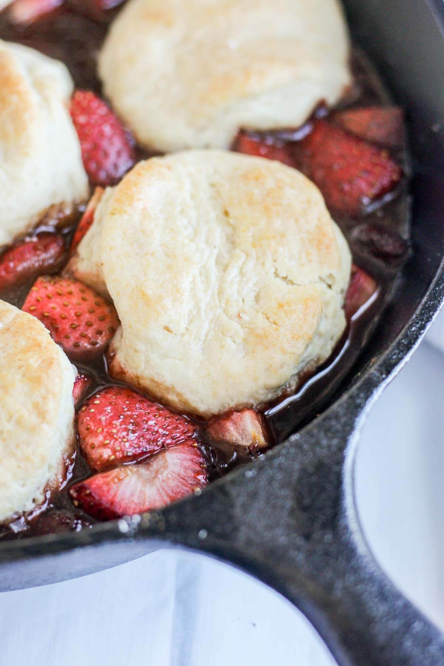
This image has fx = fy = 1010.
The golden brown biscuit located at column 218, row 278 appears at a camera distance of 25.7 cm.
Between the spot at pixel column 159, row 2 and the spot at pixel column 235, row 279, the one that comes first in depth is the spot at pixel column 235, row 279.
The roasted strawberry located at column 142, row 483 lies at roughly 23.5 cm from the camera.
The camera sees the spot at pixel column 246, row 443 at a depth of 24.9 cm.
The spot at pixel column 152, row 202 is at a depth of 26.2 cm.
